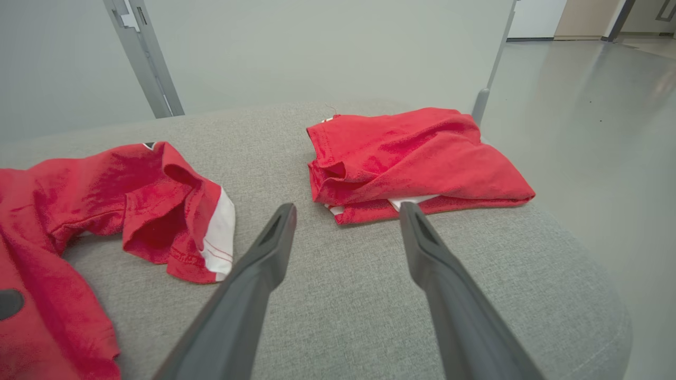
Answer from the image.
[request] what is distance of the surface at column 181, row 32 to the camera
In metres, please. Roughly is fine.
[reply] 0.59 m
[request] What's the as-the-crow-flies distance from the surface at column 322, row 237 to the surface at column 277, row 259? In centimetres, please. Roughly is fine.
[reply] 13 cm
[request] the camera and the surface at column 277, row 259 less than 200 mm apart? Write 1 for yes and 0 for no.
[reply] 1
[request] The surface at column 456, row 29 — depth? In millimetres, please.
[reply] 744 mm
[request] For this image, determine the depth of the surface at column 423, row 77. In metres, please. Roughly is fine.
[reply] 0.81 m
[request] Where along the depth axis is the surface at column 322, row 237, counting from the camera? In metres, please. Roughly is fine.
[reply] 0.22 m
